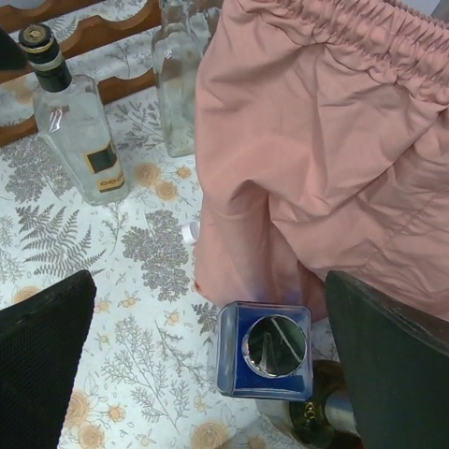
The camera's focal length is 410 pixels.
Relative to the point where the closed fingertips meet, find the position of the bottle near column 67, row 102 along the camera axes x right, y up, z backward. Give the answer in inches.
(-5.4, 5.5, -9.3)
